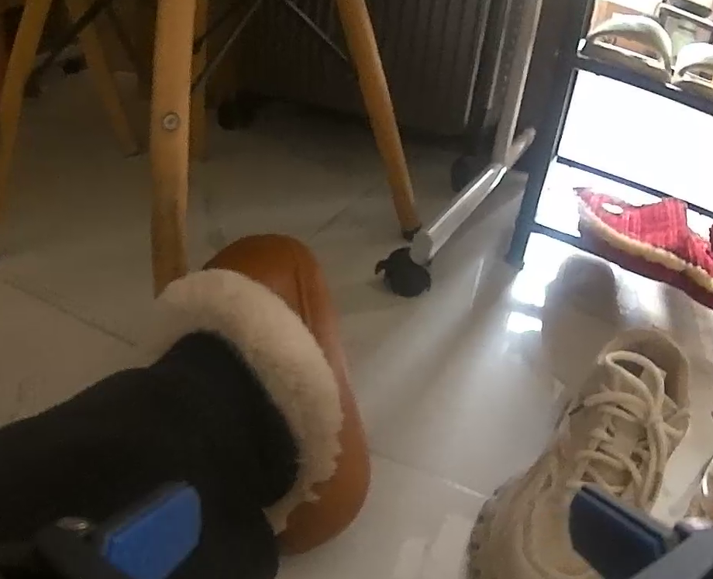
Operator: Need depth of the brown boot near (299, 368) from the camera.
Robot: Roughly 33.2 cm
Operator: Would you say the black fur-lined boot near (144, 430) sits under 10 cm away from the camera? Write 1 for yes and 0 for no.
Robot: 0
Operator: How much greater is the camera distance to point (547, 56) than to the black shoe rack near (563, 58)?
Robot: Roughly 20.8 cm
